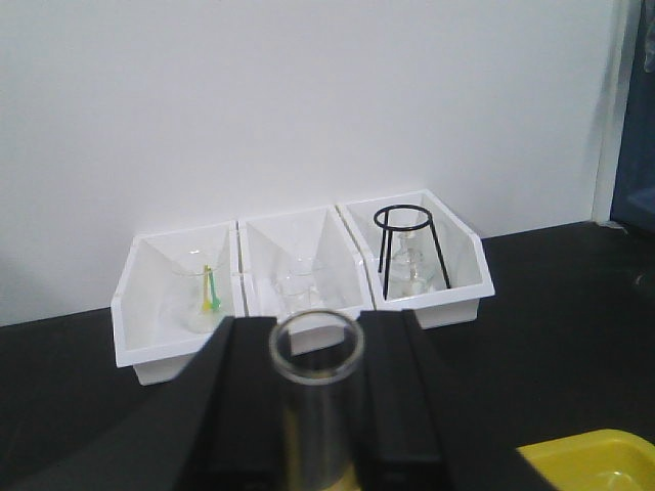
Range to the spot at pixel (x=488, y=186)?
about 857 millimetres
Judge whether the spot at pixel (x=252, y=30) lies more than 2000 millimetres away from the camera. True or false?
false
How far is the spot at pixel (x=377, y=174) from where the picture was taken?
about 811 millimetres
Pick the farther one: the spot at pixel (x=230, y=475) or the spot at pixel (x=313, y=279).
the spot at pixel (x=313, y=279)
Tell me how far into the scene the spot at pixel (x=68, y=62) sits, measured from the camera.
about 665 millimetres
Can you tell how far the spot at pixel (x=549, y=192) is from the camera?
about 884 millimetres
